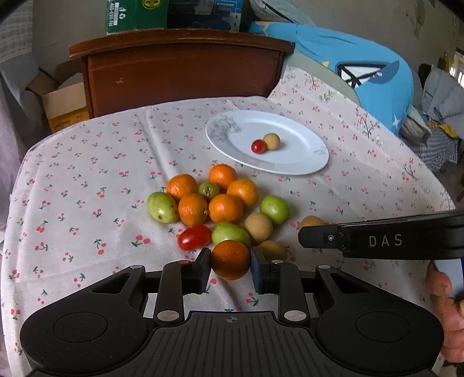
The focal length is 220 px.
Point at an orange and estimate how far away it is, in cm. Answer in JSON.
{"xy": [230, 256], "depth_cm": 13.5}
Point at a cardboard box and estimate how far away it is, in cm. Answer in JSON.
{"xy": [65, 104], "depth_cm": 38.1}
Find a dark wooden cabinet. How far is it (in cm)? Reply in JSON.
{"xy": [180, 72], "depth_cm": 38.0}
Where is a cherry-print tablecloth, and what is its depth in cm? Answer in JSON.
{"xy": [86, 180], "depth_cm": 23.7}
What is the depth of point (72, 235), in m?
0.178
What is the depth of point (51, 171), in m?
0.236
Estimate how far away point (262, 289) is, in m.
0.098
